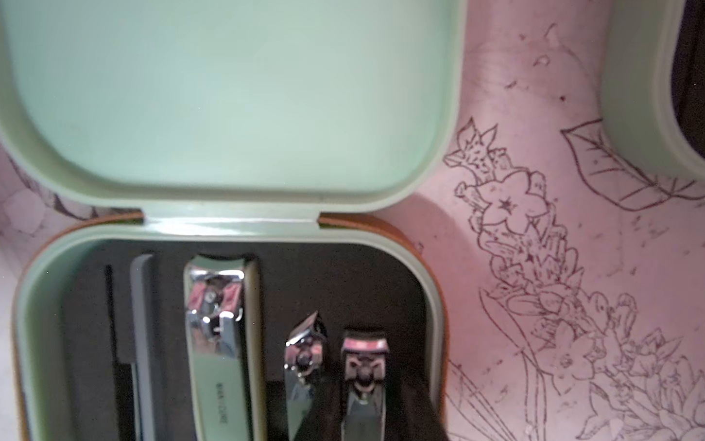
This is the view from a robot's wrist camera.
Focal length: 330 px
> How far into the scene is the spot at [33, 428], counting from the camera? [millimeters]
Roughly 94 mm.
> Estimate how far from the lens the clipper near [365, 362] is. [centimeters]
Roughly 8.8 cm.
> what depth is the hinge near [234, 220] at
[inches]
Roughly 3.3 in.
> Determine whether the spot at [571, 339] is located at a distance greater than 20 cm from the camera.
No.
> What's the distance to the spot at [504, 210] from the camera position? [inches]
Roughly 3.9 in.
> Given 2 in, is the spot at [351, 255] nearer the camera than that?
No.
